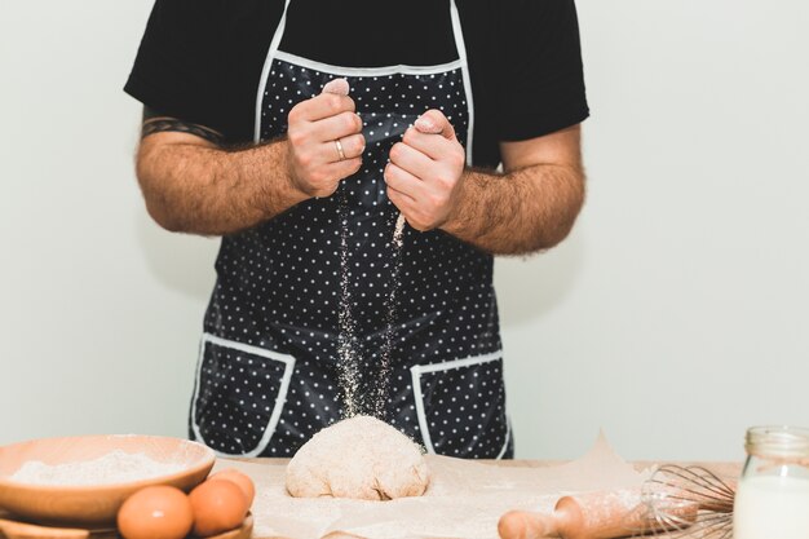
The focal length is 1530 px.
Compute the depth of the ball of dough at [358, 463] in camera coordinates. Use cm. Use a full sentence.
In camera coordinates, the ball of dough at [358, 463] has a depth of 193.6 cm.
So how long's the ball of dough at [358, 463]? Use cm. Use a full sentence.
The estimate for the length of the ball of dough at [358, 463] is 17.5 cm.
